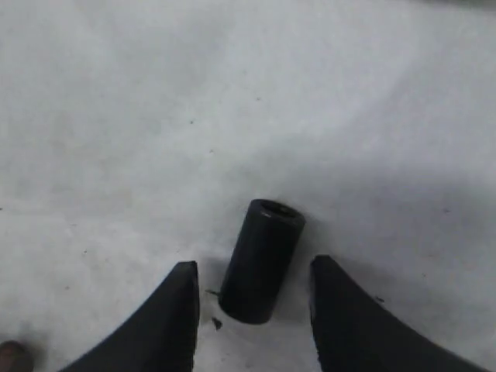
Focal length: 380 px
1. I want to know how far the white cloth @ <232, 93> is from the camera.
125 millimeters.
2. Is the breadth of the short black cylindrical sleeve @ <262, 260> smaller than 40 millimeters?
Yes.
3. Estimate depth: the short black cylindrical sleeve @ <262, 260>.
115 millimeters.
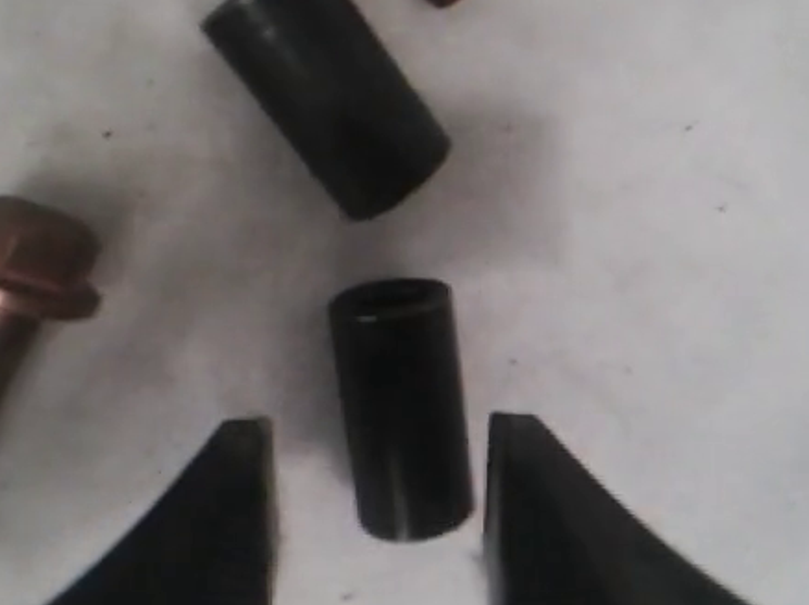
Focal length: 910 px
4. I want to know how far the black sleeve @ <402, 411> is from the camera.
126 millimeters.
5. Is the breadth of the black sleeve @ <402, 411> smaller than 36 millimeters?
Yes.
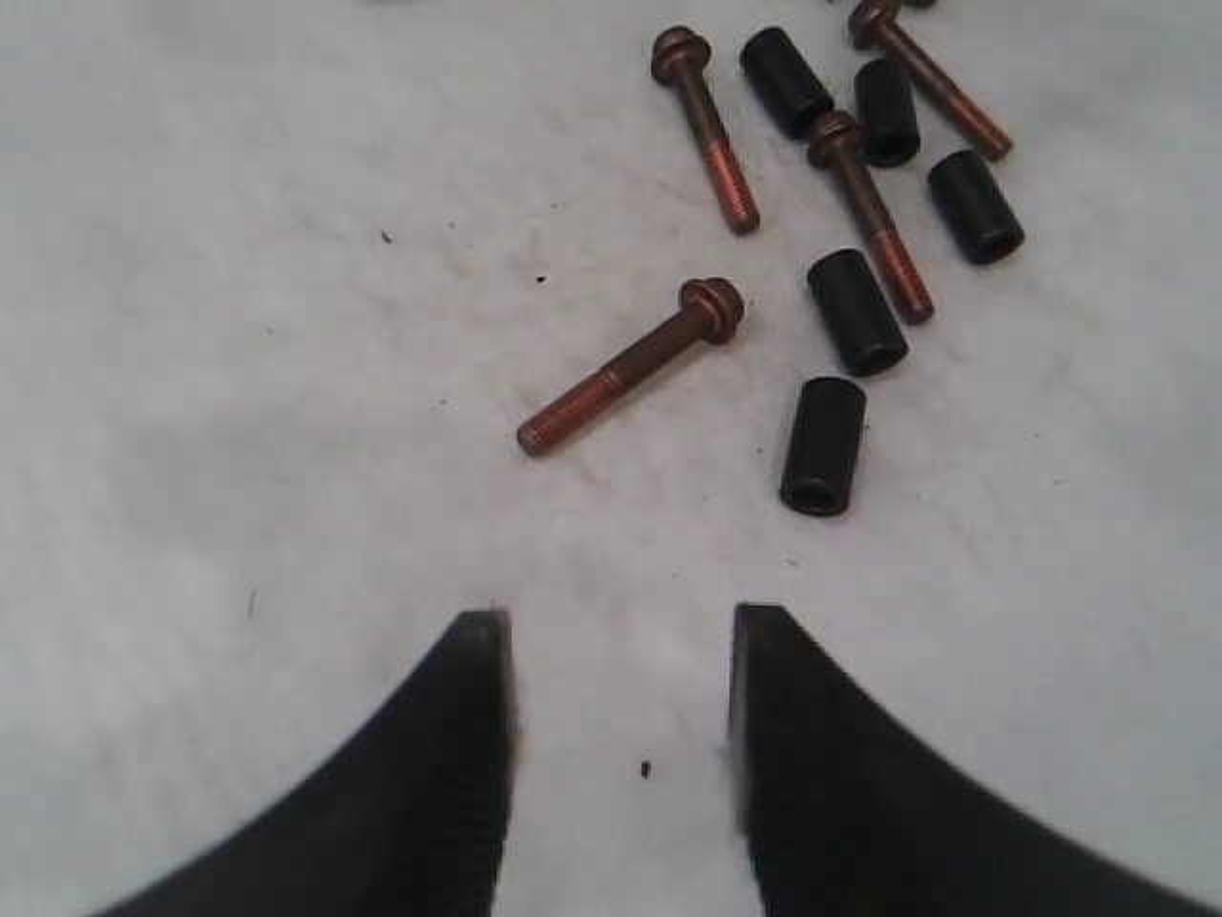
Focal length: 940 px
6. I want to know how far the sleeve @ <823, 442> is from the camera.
255 millimeters.
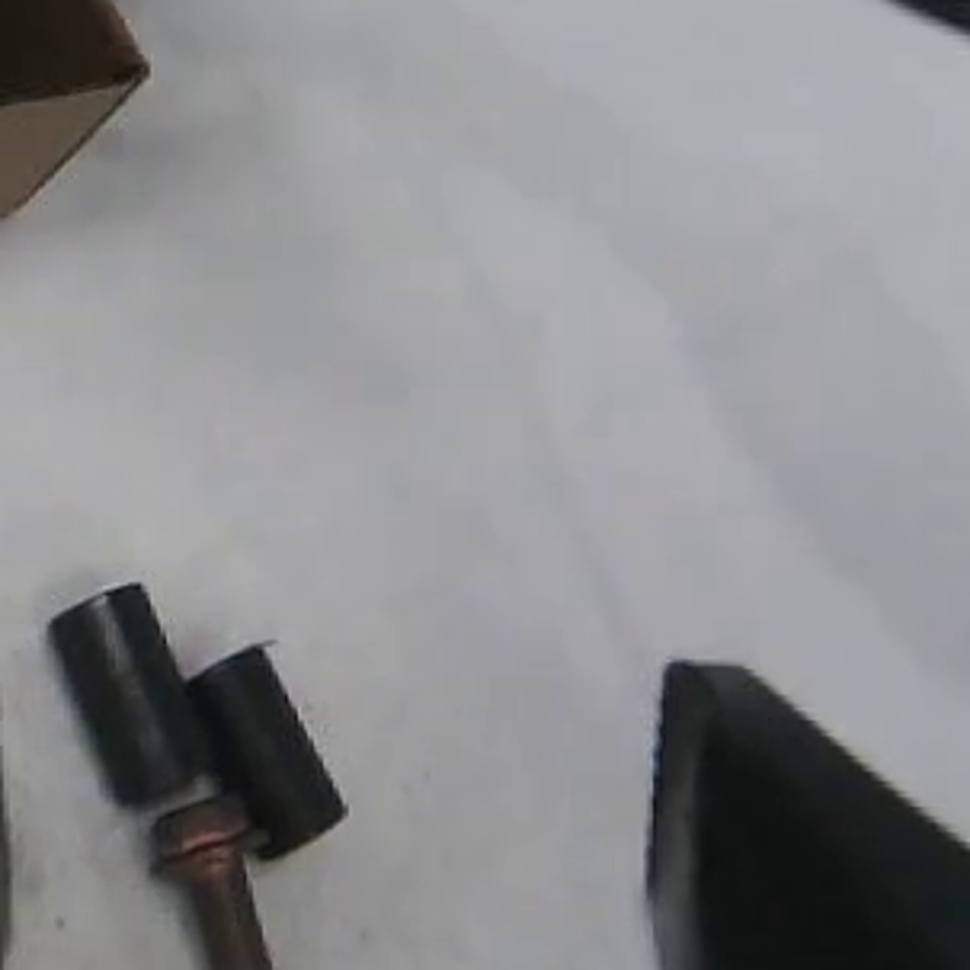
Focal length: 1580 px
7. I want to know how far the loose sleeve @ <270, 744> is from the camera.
283 millimeters.
